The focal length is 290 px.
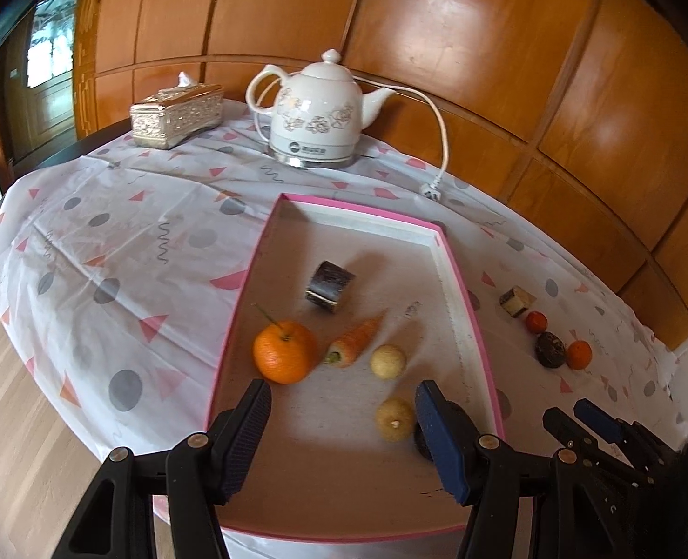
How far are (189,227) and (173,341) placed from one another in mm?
143

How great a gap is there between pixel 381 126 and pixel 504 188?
0.856 ft

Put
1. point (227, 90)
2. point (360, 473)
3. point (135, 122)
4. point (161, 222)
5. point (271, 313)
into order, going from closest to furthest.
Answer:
point (360, 473)
point (271, 313)
point (161, 222)
point (135, 122)
point (227, 90)

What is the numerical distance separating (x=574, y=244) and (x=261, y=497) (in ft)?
2.12

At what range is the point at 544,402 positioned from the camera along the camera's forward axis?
22.0cm

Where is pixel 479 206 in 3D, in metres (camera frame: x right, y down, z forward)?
(0.244, -0.137, 0.467)

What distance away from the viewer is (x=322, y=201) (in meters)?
0.30

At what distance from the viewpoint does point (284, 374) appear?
16.2 centimetres

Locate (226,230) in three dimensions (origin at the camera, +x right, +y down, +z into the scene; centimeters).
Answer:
(-12.2, -5.3, 27.9)

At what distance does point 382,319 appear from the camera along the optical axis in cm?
23.7

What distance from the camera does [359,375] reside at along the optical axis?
0.20 meters

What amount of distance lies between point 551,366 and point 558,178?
0.36 metres

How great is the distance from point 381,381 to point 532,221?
0.48 metres

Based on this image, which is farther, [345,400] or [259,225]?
[259,225]

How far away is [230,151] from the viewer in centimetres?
41.9

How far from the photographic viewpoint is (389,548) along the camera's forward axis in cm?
11.5

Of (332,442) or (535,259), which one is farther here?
(535,259)

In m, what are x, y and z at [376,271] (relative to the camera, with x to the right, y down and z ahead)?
(0.031, -0.008, 0.278)

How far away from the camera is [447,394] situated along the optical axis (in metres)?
0.20

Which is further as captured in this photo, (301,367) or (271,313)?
(271,313)

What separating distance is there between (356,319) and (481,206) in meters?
0.37

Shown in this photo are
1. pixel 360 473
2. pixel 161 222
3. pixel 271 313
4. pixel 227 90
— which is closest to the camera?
pixel 360 473

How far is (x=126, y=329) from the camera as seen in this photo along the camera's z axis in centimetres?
17.3
